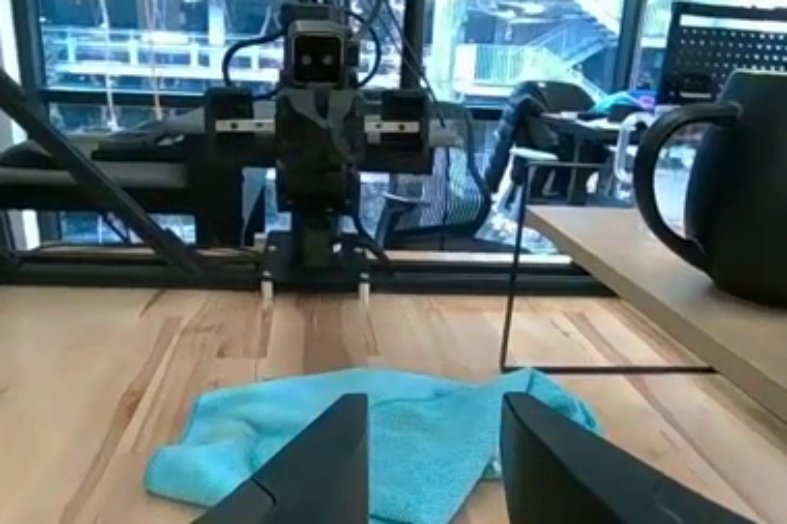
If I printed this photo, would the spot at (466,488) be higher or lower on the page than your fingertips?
Lower.
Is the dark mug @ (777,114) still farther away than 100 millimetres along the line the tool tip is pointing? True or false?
True.
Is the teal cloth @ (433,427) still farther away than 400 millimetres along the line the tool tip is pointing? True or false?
False.
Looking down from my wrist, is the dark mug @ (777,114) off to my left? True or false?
False.
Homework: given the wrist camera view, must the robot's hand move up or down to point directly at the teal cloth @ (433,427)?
down
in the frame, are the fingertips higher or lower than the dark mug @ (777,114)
Lower.
